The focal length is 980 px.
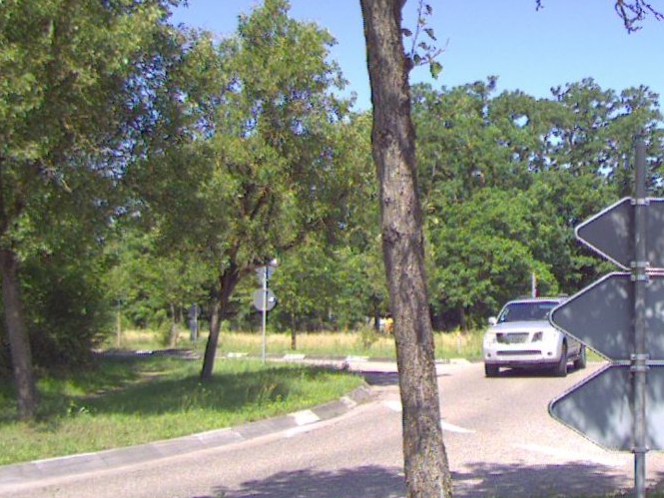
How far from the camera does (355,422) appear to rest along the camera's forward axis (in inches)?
500

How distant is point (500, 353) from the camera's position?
866 inches

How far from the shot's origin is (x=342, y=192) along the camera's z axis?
4.08 metres

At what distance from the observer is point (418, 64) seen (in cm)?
389

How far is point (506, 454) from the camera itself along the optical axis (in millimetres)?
9793

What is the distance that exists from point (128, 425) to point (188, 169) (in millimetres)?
3743

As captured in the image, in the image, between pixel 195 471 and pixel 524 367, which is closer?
pixel 195 471

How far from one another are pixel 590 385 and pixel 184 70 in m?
8.78

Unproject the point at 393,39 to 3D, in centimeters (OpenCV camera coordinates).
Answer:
(25, -80, 396)

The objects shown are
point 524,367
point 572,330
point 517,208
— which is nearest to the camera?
point 572,330

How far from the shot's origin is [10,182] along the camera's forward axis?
1252 centimetres

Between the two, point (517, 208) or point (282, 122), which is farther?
point (517, 208)

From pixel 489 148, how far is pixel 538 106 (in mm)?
12327

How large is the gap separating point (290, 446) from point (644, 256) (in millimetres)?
5971

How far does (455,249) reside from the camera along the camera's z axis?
6440 cm

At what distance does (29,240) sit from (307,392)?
503cm

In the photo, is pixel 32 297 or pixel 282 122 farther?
pixel 32 297

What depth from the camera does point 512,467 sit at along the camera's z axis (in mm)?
8970

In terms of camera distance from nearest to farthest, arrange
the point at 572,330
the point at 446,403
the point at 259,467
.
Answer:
the point at 572,330
the point at 259,467
the point at 446,403

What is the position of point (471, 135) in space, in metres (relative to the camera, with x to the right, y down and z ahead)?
(9.69, -7.44, 67.09)

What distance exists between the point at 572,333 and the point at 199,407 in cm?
856

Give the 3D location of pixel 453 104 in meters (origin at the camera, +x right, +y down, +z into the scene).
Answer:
(9.31, -10.48, 74.31)

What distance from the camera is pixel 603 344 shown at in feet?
18.4
